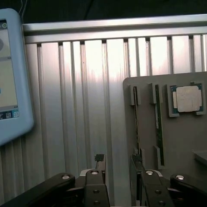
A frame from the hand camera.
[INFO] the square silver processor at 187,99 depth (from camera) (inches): 11.3
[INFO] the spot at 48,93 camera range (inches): 12.4
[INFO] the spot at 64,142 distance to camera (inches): 12.3
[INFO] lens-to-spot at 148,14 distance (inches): 44.3
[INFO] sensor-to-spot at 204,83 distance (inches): 11.7
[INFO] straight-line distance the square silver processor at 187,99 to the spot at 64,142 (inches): 9.1
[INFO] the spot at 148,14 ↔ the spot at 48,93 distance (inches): 42.1
